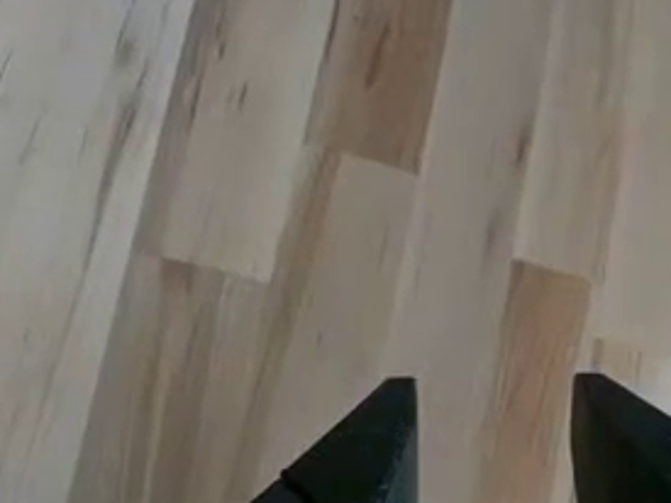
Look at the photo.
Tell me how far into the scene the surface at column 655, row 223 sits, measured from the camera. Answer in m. approx. 0.320 m
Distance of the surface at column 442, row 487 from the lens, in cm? approx. 27.4 cm
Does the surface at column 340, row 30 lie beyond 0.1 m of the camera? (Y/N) Y
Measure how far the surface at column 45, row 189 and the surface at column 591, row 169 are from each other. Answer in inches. approx. 7.9 in
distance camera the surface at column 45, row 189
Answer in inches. approx. 9.4 in
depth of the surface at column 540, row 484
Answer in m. approx. 0.289 m
